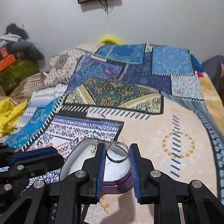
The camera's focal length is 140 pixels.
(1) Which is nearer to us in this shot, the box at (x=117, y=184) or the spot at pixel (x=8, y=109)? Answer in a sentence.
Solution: Of the box at (x=117, y=184) and the spot at pixel (x=8, y=109), the camera is closer to the box at (x=117, y=184).
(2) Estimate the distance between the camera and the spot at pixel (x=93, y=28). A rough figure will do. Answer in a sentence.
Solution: By my estimate, the spot at pixel (x=93, y=28) is 120 centimetres from the camera.
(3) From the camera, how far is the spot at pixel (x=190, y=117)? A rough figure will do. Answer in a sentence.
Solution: The spot at pixel (x=190, y=117) is at a depth of 24 centimetres.
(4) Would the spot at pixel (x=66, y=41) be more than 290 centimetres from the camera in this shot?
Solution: No
